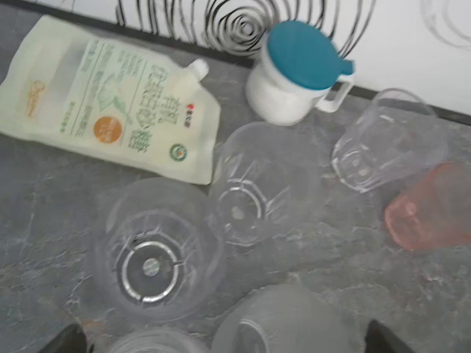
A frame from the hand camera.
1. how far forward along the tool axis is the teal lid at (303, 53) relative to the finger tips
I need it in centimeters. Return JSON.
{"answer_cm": 28.1}
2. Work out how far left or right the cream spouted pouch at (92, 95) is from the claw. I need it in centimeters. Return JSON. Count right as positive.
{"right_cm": -12.8}
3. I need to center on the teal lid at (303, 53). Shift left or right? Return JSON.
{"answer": "right"}
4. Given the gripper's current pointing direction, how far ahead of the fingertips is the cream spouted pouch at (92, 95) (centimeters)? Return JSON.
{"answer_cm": 24.9}
